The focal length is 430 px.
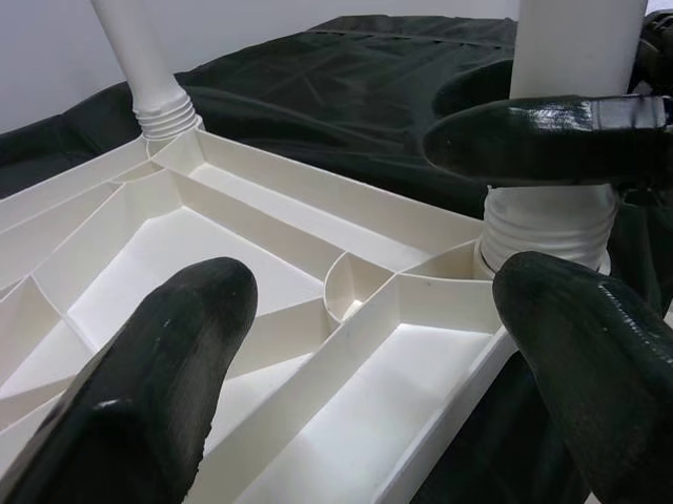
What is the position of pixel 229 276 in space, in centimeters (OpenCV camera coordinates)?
(-2.4, 0.6, 9.1)

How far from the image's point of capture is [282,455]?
0.534ft

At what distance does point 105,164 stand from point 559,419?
36.3cm

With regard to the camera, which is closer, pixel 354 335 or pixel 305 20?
pixel 354 335

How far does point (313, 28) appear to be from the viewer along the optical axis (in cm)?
73.3

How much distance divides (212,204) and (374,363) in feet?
0.58

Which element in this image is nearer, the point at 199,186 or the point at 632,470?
the point at 632,470

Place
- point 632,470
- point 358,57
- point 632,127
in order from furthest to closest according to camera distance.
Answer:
point 358,57 > point 632,127 > point 632,470

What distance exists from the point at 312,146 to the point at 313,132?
0.061 ft

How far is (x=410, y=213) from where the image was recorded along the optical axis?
0.782 ft

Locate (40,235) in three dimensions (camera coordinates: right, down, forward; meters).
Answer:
(-0.202, -0.009, 0.284)

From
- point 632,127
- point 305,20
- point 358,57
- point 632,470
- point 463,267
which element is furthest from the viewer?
point 305,20

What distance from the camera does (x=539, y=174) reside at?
0.385ft

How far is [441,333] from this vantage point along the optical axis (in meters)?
0.19

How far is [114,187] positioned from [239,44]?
463 mm

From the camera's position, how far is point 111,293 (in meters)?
0.27

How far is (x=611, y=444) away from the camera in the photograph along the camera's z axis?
0.06m

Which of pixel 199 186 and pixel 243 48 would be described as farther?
pixel 243 48

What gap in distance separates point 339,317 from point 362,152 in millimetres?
167

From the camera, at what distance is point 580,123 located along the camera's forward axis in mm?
110

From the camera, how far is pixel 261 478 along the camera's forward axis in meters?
0.16

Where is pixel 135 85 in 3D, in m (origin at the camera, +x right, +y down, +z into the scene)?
(-0.163, -0.130, 0.335)

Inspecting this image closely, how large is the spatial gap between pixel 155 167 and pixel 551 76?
0.30 meters
